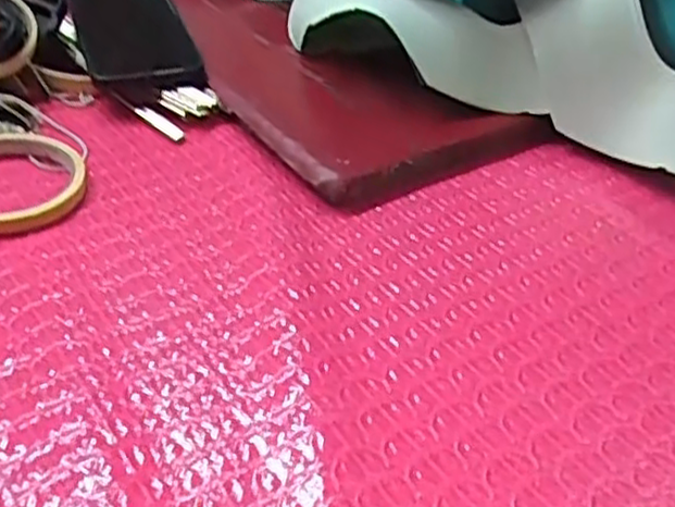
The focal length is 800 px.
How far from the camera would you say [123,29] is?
24.25 inches

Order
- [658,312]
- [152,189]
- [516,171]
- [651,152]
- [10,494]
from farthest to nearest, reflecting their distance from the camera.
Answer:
[651,152] > [516,171] > [152,189] > [658,312] > [10,494]

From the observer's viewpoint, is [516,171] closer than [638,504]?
No

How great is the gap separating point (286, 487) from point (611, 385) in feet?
0.539

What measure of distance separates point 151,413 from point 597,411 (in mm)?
198

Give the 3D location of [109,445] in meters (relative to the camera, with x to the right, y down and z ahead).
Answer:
(-0.092, 0.077, 0.320)

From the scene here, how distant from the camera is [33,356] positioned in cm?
35.5

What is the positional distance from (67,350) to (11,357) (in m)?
0.024

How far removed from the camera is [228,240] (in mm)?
440

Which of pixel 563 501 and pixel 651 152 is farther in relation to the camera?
pixel 651 152

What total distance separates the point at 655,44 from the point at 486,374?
29.8cm

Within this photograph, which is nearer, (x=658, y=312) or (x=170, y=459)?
(x=170, y=459)

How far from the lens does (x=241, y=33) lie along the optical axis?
2.057ft

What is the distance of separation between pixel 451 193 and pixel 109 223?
20.8 centimetres

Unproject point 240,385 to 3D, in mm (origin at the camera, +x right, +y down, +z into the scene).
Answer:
(-43, 59, 357)

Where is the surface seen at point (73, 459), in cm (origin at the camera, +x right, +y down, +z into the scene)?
(-10.4, 8.1, 31.2)

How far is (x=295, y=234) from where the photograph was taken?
44.7 cm

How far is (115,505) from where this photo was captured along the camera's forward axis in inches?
11.78

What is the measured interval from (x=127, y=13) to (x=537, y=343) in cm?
40.9

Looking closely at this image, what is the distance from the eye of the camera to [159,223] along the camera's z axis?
0.449m

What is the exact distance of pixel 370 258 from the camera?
443 millimetres

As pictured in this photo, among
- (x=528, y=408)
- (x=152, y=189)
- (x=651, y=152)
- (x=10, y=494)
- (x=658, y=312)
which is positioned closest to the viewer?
(x=10, y=494)

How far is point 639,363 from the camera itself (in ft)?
1.283
